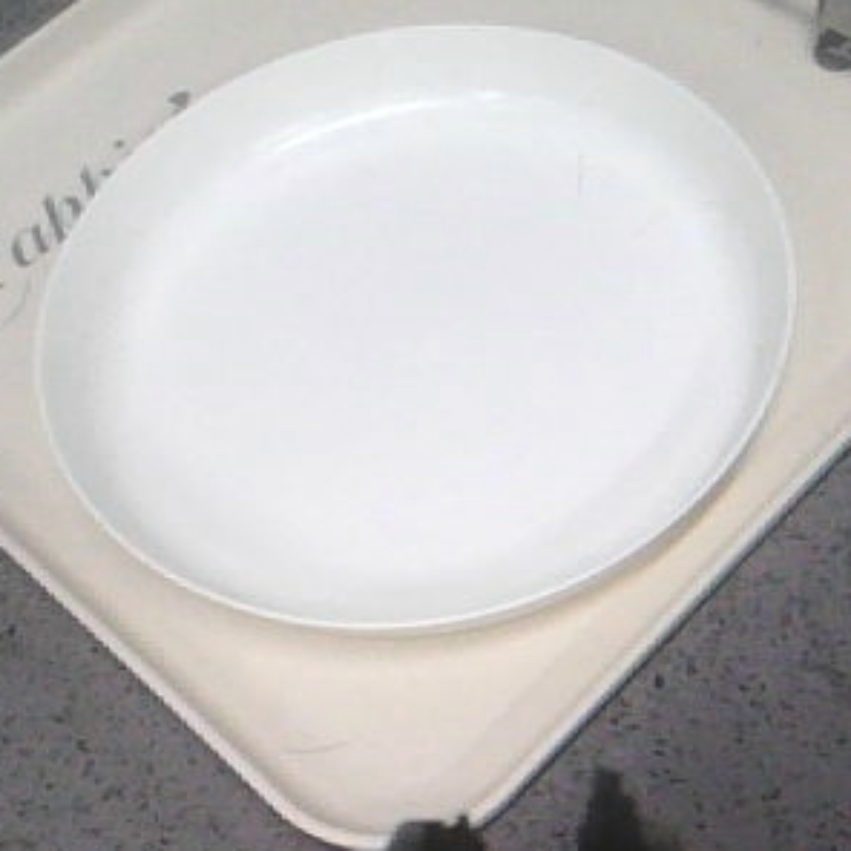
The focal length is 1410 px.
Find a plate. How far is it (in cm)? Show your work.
Location: (412, 332)
Endpoints: (41, 329), (789, 329)
Apparent size = 789 - 41 = 748 px
Real size: about 18.3 cm
Distance from the camera = focal length * real size / apparent size = 1410 * 18.3 / 748 = 34.5 cm
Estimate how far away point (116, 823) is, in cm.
30.5
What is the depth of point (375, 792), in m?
0.301
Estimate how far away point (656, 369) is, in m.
0.345
